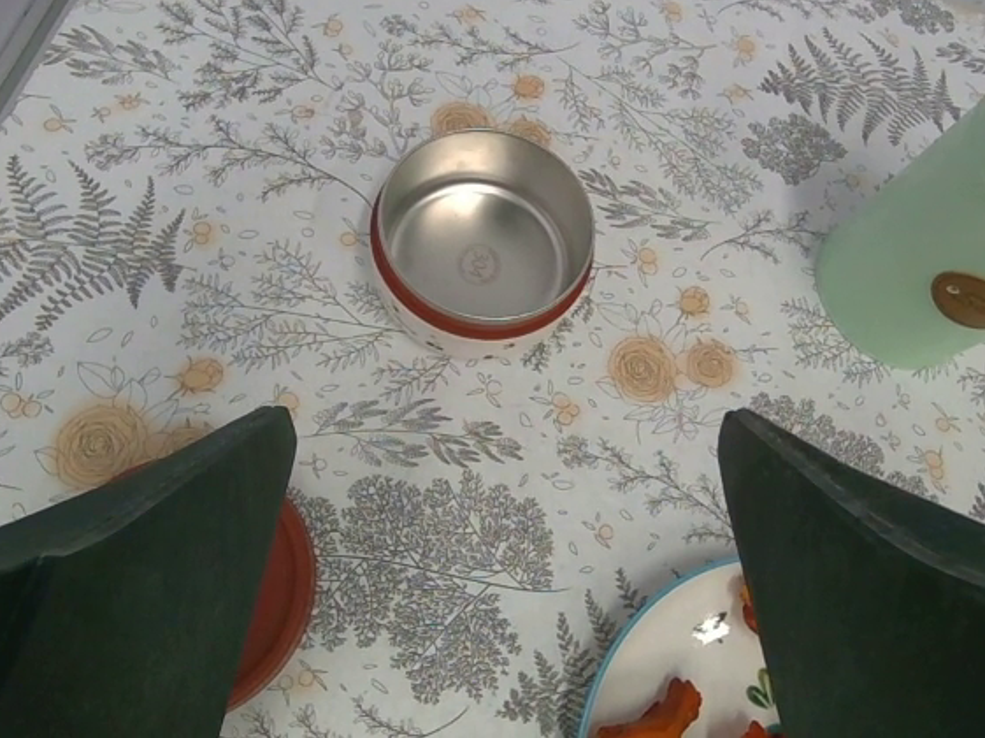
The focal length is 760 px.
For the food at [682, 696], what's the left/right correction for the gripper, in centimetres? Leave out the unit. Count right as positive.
+7.7
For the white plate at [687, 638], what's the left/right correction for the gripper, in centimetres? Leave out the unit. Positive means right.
+8.4
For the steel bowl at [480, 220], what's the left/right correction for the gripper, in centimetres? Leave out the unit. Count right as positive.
-2.0
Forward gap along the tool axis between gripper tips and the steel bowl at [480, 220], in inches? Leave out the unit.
9.6
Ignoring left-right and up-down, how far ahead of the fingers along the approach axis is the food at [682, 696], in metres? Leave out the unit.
0.009
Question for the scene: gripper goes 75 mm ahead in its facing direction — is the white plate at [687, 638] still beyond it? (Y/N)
N
